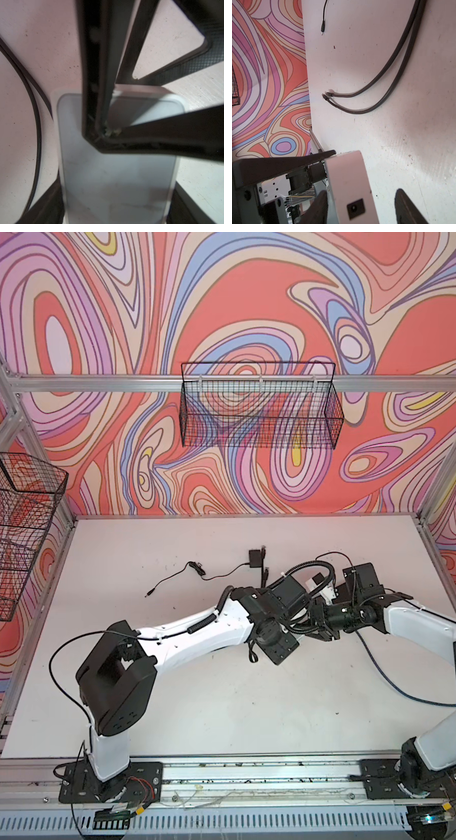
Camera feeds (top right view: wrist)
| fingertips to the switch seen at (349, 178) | 2.2 centimeters |
